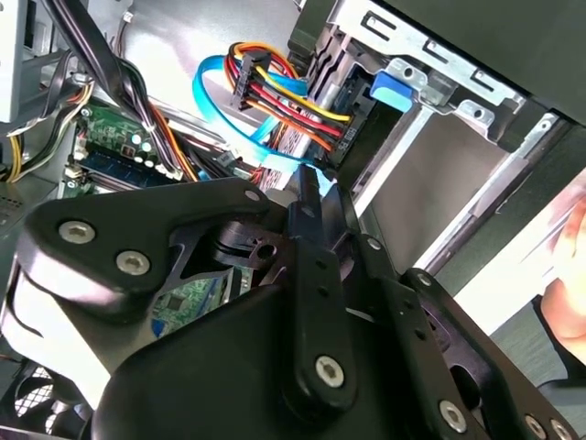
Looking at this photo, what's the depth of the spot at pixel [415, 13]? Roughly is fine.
Looks like 12 centimetres.
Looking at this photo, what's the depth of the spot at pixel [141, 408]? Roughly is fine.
Looks like 5 centimetres.
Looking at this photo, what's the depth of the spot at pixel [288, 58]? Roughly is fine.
Looks like 26 centimetres.
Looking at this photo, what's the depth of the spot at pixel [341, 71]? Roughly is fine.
Looks like 16 centimetres.
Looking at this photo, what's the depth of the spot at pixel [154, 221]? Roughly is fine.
Looks like 8 centimetres.
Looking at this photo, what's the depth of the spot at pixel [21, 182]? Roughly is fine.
Looks like 32 centimetres.
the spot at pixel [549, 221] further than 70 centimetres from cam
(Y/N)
N
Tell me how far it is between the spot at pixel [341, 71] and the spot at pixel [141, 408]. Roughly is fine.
~15 centimetres
